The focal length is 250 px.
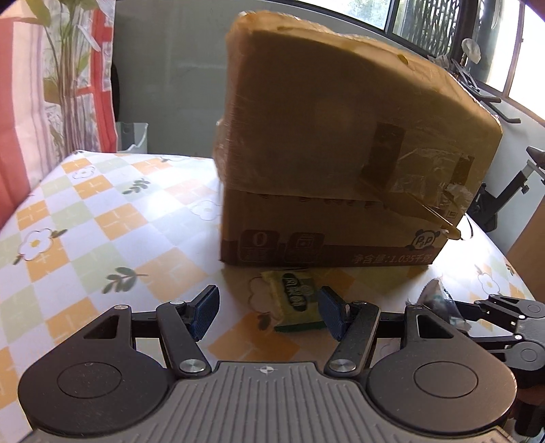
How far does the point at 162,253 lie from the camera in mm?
254

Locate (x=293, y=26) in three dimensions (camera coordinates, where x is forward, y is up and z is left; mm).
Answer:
(125, 131, -17)

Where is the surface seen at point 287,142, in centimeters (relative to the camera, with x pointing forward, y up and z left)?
(17.3, 6.2, -1.4)

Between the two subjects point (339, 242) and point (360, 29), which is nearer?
point (339, 242)

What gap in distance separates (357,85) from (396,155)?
0.070 meters

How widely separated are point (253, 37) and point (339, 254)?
0.215 m

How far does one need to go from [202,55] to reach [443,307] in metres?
1.376

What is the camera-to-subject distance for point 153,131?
1240mm

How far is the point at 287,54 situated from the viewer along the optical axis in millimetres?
132

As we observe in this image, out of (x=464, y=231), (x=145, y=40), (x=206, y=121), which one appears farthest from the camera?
(x=206, y=121)

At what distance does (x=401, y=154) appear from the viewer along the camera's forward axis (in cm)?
18.6

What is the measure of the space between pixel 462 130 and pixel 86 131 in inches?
27.69

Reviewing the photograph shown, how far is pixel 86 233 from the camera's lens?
24.9 centimetres

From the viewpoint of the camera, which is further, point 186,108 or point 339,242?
point 186,108

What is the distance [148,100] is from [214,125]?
0.405m

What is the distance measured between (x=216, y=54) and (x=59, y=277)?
1278mm

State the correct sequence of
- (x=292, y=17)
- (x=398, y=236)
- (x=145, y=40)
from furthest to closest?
(x=145, y=40), (x=398, y=236), (x=292, y=17)

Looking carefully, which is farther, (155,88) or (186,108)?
(186,108)

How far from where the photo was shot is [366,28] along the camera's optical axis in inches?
44.37

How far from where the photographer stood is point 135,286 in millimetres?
215

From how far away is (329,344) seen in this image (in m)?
0.206

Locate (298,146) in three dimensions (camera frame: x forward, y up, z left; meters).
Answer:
(0.176, 0.060, -0.022)

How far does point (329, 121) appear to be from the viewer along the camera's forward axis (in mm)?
165
